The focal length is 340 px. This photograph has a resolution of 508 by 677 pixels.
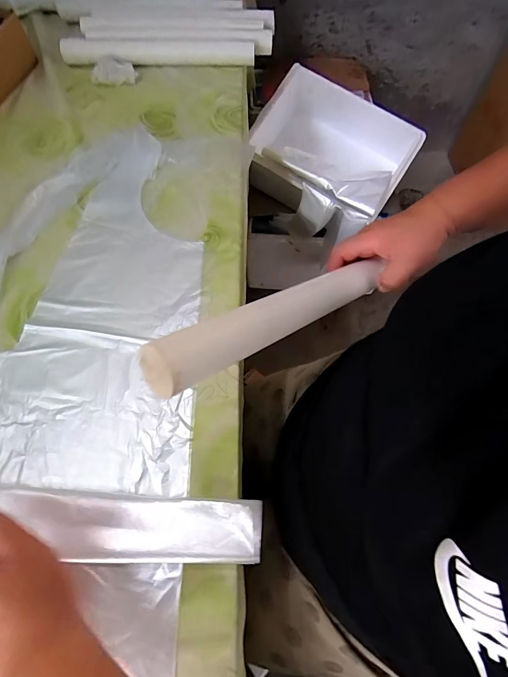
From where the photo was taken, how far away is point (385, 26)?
1119mm

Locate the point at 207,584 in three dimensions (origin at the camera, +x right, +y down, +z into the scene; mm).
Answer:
(-40, 214, 314)

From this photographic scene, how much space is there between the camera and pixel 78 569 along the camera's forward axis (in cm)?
30.5

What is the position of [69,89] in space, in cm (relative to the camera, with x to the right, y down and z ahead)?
(-31.7, -42.9, 57.4)

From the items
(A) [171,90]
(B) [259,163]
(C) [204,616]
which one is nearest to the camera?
(C) [204,616]

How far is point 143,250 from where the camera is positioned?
1.501 feet

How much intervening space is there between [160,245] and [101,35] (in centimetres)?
44.9

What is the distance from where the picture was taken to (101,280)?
0.44m

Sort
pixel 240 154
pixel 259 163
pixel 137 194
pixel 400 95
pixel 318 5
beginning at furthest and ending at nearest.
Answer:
pixel 400 95
pixel 318 5
pixel 259 163
pixel 240 154
pixel 137 194

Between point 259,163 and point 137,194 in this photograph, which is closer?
point 137,194

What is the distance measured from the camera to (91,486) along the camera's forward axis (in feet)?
1.13

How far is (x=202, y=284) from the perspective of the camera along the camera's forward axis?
1.428 feet

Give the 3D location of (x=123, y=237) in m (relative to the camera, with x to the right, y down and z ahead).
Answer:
(-0.178, -0.140, 0.464)

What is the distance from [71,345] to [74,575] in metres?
0.22

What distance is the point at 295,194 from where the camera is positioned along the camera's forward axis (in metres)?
0.86

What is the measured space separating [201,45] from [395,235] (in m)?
0.55

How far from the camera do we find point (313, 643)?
0.37 m

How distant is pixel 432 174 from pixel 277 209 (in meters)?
1.34

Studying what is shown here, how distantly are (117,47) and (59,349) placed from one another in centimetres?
56.0

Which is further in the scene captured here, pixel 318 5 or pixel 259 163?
pixel 318 5

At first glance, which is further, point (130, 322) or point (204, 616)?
point (130, 322)

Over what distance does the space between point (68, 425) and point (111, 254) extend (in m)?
0.22

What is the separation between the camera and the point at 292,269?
1.04m
